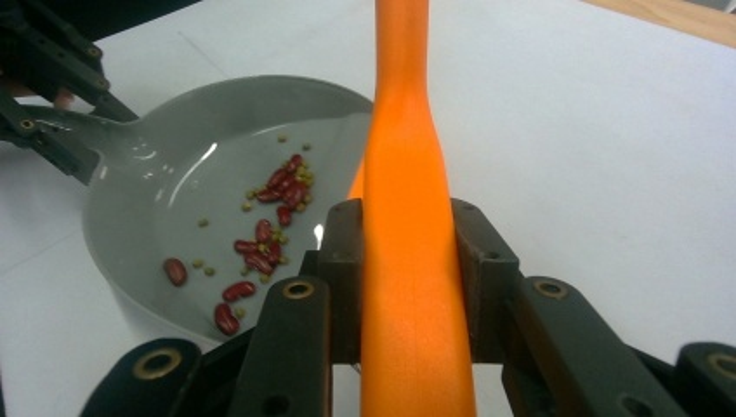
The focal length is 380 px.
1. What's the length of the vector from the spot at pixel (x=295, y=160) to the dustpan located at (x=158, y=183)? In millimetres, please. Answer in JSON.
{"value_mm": 88}
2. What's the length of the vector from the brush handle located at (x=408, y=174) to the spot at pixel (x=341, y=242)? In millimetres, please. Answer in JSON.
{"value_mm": 27}
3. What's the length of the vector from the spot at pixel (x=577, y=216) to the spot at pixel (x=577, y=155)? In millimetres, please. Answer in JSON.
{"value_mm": 48}
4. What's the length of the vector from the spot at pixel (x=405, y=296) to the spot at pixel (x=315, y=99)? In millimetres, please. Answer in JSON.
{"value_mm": 223}
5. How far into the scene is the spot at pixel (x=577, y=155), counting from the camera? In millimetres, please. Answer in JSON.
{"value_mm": 235}
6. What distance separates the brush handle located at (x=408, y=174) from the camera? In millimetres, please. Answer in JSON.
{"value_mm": 98}
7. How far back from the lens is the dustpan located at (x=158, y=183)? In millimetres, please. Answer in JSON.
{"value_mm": 241}
